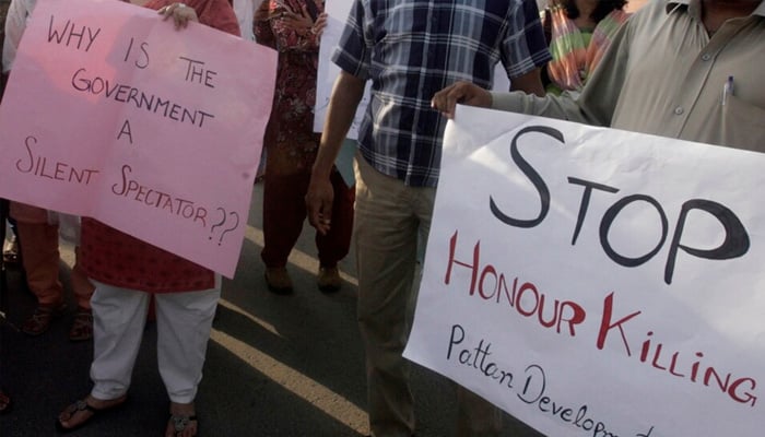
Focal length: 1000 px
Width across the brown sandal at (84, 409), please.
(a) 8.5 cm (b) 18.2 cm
a
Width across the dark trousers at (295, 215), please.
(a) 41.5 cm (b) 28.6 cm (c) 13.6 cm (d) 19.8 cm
a
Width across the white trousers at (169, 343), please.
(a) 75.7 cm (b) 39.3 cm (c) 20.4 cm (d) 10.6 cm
b
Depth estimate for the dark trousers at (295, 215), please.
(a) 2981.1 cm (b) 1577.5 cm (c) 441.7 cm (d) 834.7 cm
c
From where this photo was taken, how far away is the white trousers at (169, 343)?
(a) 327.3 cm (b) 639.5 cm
a
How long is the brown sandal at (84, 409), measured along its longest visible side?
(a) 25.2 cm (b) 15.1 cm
a
